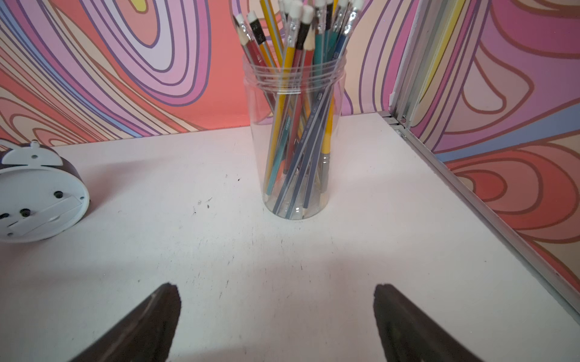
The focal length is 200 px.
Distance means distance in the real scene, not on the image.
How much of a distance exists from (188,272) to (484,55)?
444 millimetres

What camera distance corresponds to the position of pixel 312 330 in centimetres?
16.0

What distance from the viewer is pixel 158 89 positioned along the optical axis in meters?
0.381

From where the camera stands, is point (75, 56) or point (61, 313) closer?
point (61, 313)

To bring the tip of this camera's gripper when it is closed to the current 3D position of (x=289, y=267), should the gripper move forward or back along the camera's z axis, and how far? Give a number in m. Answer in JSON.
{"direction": "forward", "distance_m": 0.102}

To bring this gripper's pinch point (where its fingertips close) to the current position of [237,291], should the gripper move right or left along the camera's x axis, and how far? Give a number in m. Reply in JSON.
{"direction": "left", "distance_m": 0.039}

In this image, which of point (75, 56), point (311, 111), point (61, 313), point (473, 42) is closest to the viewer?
point (311, 111)

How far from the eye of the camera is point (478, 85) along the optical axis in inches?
11.11

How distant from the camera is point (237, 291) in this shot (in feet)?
0.606

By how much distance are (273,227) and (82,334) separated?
0.182 m

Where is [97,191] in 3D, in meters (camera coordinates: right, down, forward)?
(-0.262, 0.014, 0.291)

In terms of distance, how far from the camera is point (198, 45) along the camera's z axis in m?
0.347

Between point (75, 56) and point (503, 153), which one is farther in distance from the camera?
point (75, 56)

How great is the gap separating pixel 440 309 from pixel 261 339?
5.76 inches

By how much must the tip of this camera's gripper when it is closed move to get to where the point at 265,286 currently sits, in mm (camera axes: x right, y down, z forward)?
(-14, 40, 91)

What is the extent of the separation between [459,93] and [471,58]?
44 mm

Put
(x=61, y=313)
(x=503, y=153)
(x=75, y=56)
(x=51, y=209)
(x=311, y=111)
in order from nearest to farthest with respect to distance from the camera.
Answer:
(x=311, y=111)
(x=61, y=313)
(x=51, y=209)
(x=503, y=153)
(x=75, y=56)

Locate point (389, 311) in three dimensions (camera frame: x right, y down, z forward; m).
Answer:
(0.045, 0.050, 0.083)

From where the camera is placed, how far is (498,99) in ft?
0.849

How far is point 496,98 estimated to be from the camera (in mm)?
261

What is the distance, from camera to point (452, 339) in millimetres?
62

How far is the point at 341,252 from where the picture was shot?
0.669 ft

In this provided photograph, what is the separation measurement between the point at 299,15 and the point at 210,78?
12.14 inches

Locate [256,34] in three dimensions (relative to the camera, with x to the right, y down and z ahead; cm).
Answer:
(-1.8, -10.1, 15.0)

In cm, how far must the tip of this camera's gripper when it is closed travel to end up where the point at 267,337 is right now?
9.1

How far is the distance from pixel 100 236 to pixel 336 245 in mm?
268

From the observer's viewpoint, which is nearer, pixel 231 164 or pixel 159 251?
pixel 159 251
